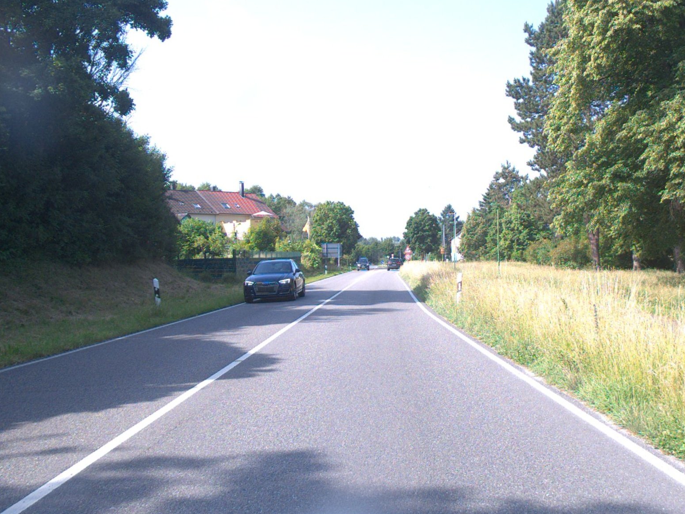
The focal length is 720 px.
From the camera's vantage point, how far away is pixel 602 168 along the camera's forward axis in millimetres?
33358

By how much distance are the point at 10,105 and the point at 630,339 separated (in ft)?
57.5

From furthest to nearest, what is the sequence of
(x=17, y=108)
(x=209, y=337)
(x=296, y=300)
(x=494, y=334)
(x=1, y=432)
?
(x=296, y=300) > (x=17, y=108) > (x=209, y=337) > (x=494, y=334) > (x=1, y=432)

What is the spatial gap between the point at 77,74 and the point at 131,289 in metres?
8.11

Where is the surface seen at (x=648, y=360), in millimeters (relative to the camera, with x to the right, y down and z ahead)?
(3334, 1071, 7659)

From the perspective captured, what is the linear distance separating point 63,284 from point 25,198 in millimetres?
2765

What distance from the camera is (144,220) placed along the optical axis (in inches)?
1196

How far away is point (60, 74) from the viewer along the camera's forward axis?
20058 mm

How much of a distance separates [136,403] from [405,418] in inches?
117

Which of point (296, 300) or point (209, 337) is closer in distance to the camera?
point (209, 337)

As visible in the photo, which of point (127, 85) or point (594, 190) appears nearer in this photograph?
point (127, 85)

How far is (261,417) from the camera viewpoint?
6.96 meters

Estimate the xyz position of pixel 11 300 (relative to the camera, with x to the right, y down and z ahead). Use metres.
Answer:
(-8.65, 1.09, 19.18)

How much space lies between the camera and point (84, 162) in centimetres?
2461

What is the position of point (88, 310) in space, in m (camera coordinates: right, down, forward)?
(-7.41, 1.50, 21.33)

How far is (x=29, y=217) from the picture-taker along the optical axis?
22.0m

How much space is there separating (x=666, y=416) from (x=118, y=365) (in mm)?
7705

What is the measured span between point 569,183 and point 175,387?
24.0m

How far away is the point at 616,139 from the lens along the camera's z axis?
30.3 meters

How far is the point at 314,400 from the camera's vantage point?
7.57m

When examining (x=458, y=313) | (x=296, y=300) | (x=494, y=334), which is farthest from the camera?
(x=296, y=300)

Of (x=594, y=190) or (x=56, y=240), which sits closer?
(x=56, y=240)

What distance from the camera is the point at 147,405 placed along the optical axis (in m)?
7.51
